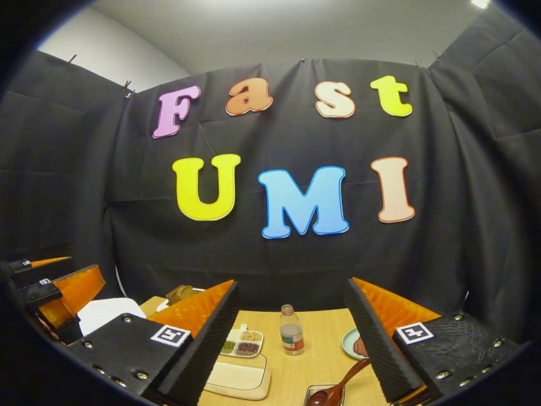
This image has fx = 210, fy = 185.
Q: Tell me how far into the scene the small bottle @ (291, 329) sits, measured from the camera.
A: 0.492 m or so.
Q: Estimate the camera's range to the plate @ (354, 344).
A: Close to 0.499 m.
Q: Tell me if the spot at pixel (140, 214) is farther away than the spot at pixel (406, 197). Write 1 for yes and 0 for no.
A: 1
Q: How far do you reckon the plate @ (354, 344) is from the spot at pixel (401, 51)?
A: Close to 3.138 m.
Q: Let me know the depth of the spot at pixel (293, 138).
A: Close to 0.938 m.
